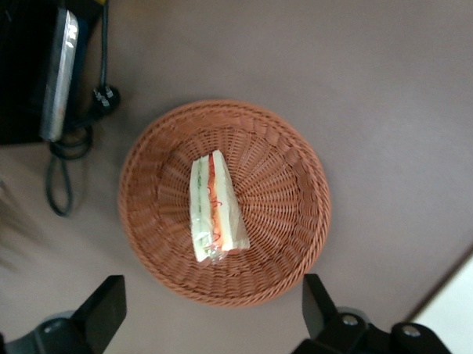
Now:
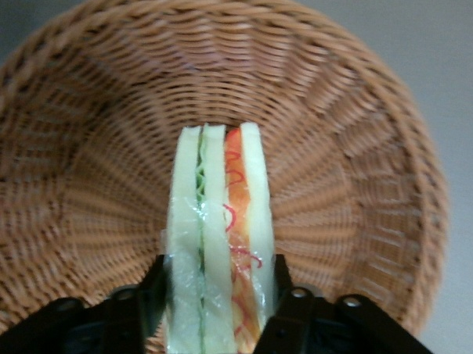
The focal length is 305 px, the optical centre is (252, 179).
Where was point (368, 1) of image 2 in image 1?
[256, 68]
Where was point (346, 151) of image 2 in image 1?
[273, 144]
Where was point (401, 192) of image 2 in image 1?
[296, 152]
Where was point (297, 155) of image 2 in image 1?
[251, 152]
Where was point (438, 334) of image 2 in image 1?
[365, 214]
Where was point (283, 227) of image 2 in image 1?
[259, 188]
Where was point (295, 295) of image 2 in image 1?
on the gripper
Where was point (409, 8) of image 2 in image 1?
[276, 63]
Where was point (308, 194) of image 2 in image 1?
[263, 168]
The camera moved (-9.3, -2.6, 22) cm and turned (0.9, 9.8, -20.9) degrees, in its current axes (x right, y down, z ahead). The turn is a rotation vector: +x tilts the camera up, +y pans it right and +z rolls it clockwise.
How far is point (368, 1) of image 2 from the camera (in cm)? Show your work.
In image 1: (256, 68)
Lens distortion: small
Without the rotation = (256, 68) rotated by (-0.9, -9.8, 20.9) degrees = (243, 72)
Shift in x = 243 − 368 = -125 px
Pixels from centre = 243 − 252 = -9 px
Depth = (focal length × move right − pixels from centre × move ahead) ÷ shift = (305 × (-9.3) − (-9) × 22) ÷ (-125) = (-2836.5 − (-198)) ÷ (-125) = -2638.5 ÷ (-125) = 21.1 cm
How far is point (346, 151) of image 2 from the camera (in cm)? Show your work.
In image 1: (273, 144)
Lens distortion: small
Without the rotation = (273, 144) rotated by (-0.9, -9.8, 20.9) degrees = (232, 149)
Shift in x = 232 − 346 = -114 px
Pixels from centre = 232 − 252 = -20 px
Depth = (focal length × move right − pixels from centre × move ahead) ÷ shift = (305 × (-9.3) − (-20) × 22) ÷ (-114) = (-2836.5 − (-440)) ÷ (-114) = -2396.5 ÷ (-114) = 21.0 cm
